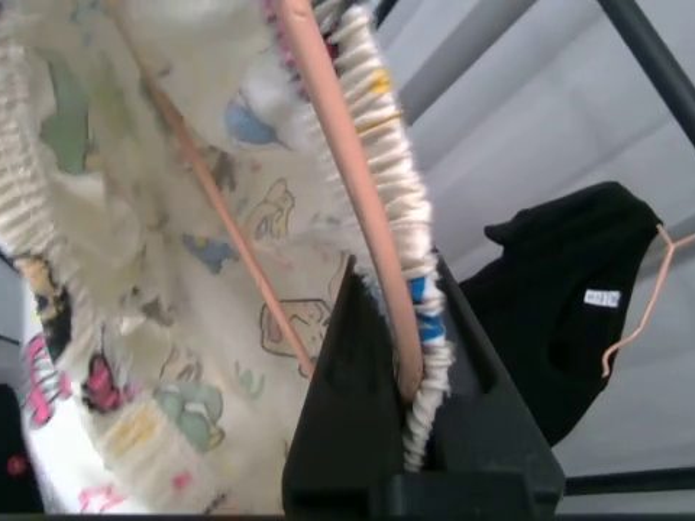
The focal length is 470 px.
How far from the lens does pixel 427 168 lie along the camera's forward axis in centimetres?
119.5

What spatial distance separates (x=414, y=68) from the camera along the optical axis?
3.761 feet

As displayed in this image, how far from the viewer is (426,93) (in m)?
1.156

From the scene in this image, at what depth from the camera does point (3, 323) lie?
998 mm

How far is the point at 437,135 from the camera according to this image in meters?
1.154

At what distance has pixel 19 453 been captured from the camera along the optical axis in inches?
29.22

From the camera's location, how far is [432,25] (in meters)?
1.070

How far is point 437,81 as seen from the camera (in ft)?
3.669

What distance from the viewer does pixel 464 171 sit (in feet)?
3.679
